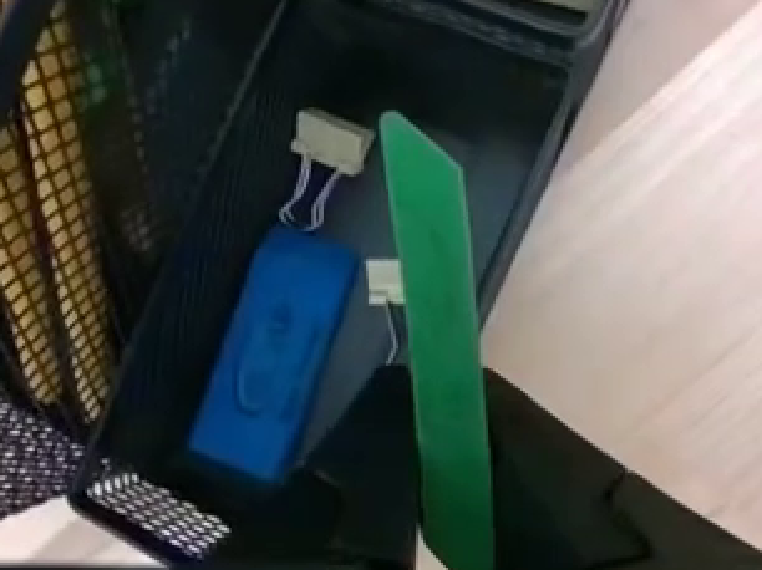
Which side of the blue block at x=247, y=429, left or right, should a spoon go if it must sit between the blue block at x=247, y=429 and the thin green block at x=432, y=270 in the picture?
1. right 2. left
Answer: 1.
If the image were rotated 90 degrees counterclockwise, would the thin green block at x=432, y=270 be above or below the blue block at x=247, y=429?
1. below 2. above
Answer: 2.
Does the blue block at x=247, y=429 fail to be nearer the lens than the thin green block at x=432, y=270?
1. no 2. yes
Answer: 2.
